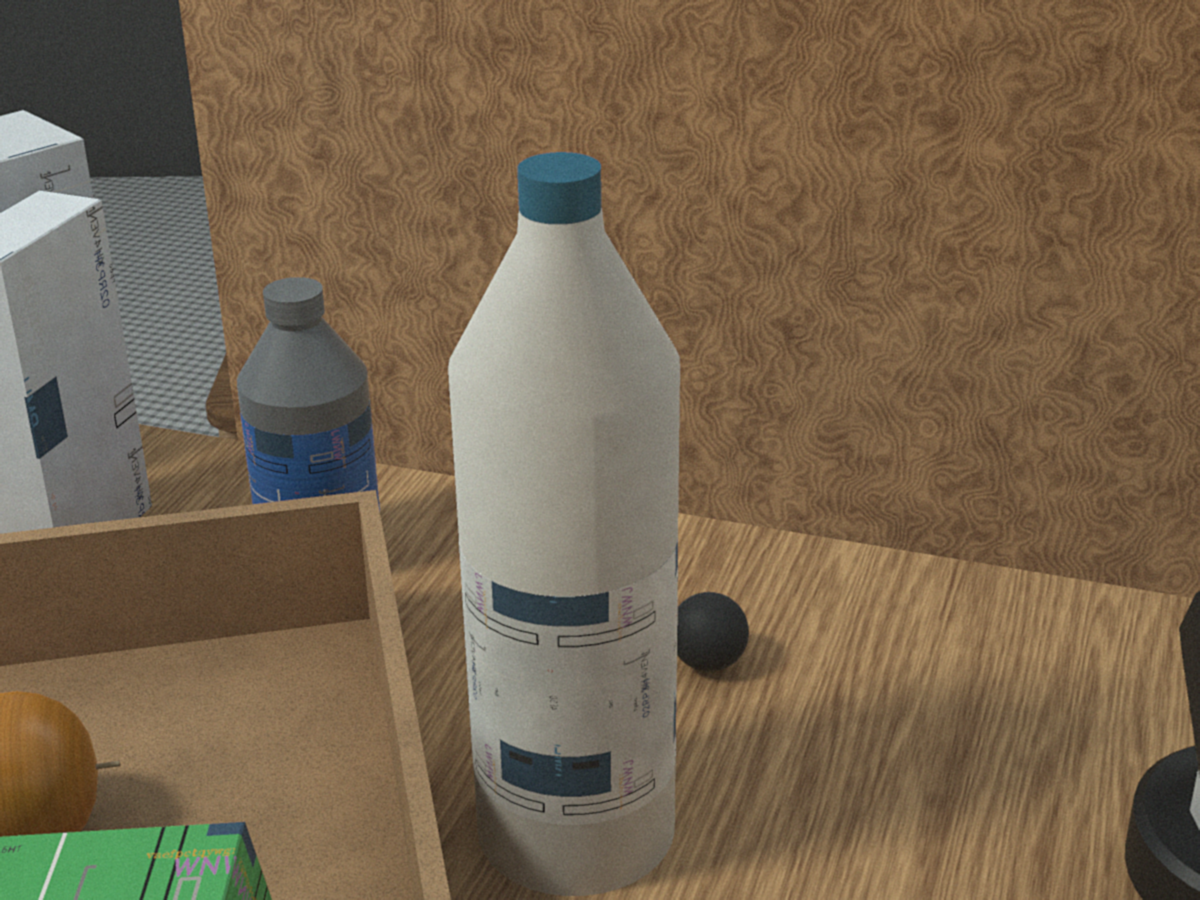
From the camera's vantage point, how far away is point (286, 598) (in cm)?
90.2

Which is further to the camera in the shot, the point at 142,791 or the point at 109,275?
the point at 109,275

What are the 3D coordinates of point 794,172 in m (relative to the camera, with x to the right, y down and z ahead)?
(0.128, -0.183, 1.160)

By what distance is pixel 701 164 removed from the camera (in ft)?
3.87

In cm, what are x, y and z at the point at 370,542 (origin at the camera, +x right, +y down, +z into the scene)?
(-11.1, 4.5, 85.0)

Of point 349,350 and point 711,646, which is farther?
point 349,350

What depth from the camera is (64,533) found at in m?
0.86

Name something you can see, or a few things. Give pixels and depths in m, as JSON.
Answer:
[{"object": "box", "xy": [64, 372], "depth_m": 0.922}]

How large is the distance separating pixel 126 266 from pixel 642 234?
2.50 metres

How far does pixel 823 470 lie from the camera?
1.26 meters

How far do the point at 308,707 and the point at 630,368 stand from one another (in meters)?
0.31

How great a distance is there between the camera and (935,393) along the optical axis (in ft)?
3.96

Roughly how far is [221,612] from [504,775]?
23.6cm

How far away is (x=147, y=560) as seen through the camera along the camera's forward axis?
0.88m

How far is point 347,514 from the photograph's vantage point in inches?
34.84

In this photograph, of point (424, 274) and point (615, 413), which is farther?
point (424, 274)

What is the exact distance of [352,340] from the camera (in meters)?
1.34

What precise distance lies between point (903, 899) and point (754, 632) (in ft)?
0.65
